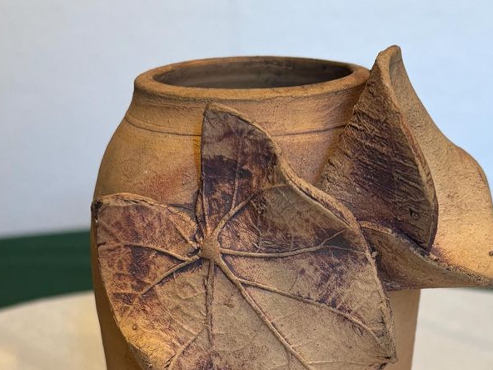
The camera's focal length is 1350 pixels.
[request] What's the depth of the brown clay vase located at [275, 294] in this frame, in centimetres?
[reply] That's 48.2 centimetres.
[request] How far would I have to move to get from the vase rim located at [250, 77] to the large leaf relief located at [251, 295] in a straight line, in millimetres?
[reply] About 132 millimetres, straight-line.
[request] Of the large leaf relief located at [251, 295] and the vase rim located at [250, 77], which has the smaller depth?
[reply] It's the large leaf relief.
